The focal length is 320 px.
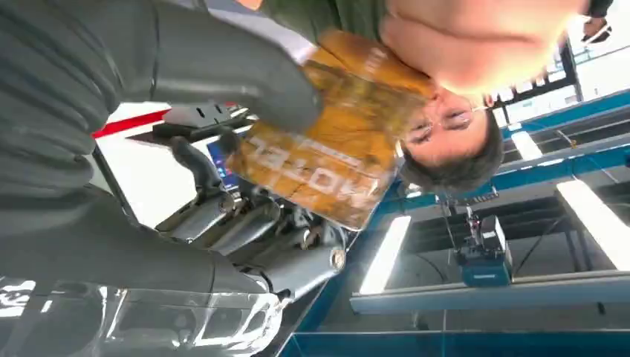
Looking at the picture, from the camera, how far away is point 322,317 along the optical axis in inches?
99.28

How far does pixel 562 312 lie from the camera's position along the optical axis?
6.313 feet

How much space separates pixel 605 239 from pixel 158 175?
138.86 inches

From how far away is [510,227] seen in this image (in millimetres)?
2823

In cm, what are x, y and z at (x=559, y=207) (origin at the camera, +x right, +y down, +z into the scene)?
(206.4, 22.8, 270.1)

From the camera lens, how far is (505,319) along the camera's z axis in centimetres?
203.0

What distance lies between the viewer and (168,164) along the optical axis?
3121 mm

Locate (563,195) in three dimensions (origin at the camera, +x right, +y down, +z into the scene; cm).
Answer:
(208.2, 11.9, 267.6)

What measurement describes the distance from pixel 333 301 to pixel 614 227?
2.048m

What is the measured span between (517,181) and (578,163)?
55.7cm

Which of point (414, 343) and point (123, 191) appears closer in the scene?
point (414, 343)

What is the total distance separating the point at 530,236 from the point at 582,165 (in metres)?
1.133

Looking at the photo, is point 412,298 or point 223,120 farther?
point 412,298

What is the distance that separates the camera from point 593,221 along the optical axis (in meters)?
2.251

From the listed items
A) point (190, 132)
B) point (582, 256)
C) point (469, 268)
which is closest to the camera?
point (190, 132)

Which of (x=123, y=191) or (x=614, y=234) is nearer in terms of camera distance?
(x=614, y=234)

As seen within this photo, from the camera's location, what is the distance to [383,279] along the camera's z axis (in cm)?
260.1

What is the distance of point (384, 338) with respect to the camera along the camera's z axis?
7.075 ft

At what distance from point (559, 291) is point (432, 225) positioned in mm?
1483

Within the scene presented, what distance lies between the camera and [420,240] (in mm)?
3043

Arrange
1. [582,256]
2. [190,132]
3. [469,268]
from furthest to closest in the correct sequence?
[582,256]
[469,268]
[190,132]

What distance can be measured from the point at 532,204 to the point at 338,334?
1995 mm

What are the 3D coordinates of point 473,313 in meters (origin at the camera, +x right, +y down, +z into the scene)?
(1.067, 0.901, 2.162)
